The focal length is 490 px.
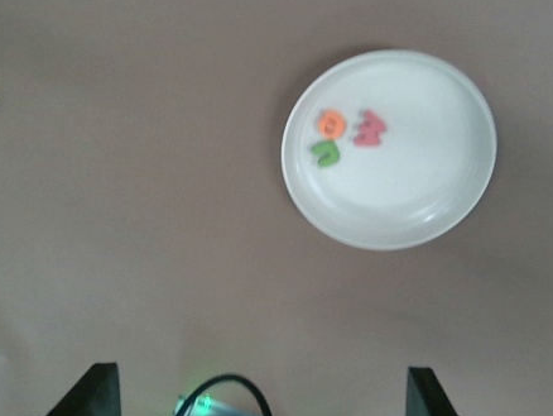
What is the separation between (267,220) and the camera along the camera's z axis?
53.0cm

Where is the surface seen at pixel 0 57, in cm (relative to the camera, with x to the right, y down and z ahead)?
(-26.7, -14.6, 48.1)

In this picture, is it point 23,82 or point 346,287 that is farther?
point 346,287

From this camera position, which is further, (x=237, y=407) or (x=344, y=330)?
(x=237, y=407)

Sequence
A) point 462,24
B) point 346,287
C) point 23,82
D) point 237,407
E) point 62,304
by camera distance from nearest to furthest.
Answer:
1. point 462,24
2. point 23,82
3. point 346,287
4. point 62,304
5. point 237,407

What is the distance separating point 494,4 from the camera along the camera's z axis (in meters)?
0.400

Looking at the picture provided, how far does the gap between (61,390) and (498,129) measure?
66.3cm

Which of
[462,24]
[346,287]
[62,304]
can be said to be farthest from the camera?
[62,304]

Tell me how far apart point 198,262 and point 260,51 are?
251 mm

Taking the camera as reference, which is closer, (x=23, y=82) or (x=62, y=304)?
(x=23, y=82)

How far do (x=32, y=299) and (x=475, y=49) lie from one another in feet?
1.919

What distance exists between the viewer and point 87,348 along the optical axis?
661 mm

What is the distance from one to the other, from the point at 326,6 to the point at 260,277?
0.986 feet

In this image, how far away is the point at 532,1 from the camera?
15.55 inches

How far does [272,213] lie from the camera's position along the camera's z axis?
0.524 m

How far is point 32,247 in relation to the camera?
59.0cm

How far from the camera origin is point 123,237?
56.5 cm

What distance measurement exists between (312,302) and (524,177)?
0.268 metres

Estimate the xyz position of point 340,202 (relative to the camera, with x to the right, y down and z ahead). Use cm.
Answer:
(6.6, -0.5, 50.2)

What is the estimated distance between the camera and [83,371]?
0.681 m

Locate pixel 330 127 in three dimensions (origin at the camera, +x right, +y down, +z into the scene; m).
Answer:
(0.051, -0.077, 0.463)

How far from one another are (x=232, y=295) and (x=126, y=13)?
1.063 ft

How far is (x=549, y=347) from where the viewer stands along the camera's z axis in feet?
1.836
